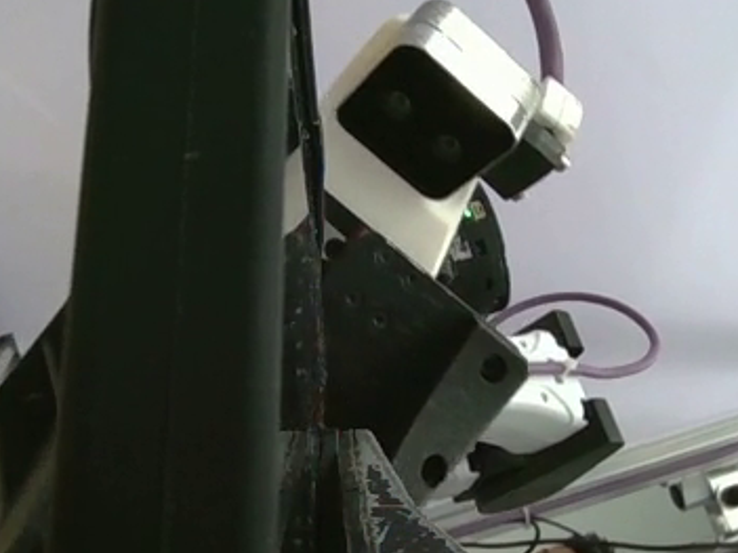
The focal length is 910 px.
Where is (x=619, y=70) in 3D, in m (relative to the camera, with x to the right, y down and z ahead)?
(0.220, -0.182, 0.810)

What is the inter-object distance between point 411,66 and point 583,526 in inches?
30.97

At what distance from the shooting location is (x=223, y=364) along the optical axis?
6.2cm

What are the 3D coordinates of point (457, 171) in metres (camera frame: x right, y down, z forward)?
(0.025, -0.030, 0.259)

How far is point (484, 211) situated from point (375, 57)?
97 mm

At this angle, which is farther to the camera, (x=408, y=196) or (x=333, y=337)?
(x=408, y=196)

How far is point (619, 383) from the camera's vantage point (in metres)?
0.903

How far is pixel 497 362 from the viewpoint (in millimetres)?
255

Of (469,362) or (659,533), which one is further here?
(659,533)

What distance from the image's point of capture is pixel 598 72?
807 mm

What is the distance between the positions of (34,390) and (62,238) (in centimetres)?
57.6

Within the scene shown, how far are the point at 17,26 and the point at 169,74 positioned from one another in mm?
727

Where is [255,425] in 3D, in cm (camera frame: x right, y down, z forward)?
(-0.8, 1.0, 6.1)

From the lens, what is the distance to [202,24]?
0.072 meters

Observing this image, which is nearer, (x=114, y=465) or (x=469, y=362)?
(x=114, y=465)

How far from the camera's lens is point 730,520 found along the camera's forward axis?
2.969 ft

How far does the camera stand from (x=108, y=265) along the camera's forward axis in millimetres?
64

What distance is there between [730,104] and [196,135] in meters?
0.851

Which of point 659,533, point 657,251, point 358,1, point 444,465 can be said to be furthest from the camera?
point 659,533

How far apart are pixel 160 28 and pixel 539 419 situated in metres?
0.469

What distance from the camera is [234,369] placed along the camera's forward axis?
2.44 inches

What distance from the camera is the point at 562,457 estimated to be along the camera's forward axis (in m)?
0.543

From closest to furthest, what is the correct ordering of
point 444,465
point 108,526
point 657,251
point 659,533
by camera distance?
point 108,526, point 444,465, point 657,251, point 659,533
